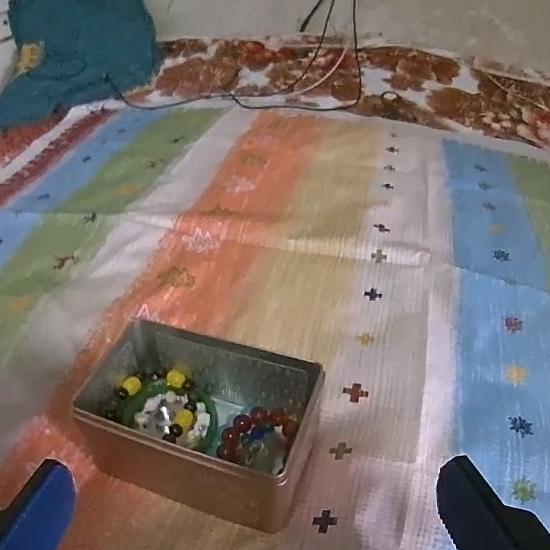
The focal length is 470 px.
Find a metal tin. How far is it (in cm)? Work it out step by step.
Location: (249, 376)
Opposite edges: (168, 497), (221, 339)
Size in the image = sqrt((221 - 168)**2 + (497 - 339)**2) = 167 px
Physical size ~ 11.1 cm
Depth = focal length * physical size / size in the image = 470 * 11.1 / 167 = 31.2 cm
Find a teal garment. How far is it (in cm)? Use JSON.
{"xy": [94, 32], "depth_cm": 90.7}
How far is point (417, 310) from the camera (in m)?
0.412
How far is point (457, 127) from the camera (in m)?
0.731
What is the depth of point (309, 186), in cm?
57.1
